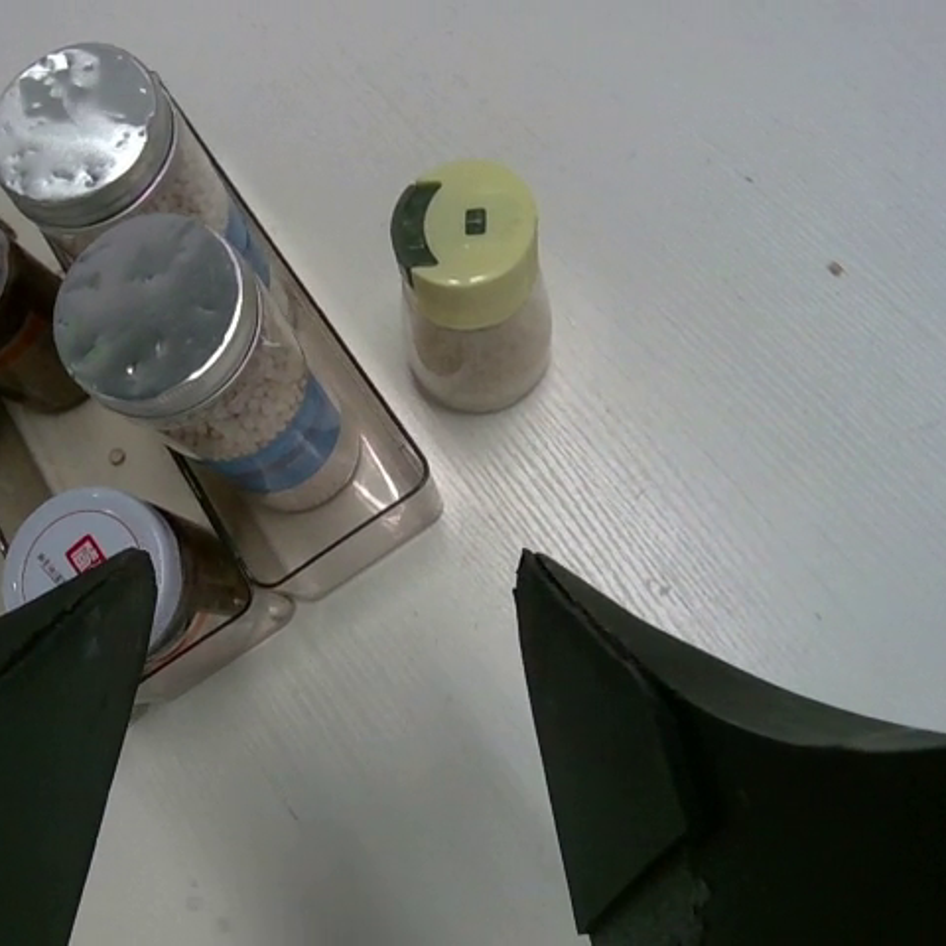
remaining gripper advance to the yellow-green cap	6 in
the silver-lidded bottle located at [172, 334] ahead of fingertips along the gripper's axis	3 in
the silver-lidded bottle located at [172, 334] offset left or right of the jaws	Left: 2 in
L/R of the yellow-green cap w.r.t. gripper	Right
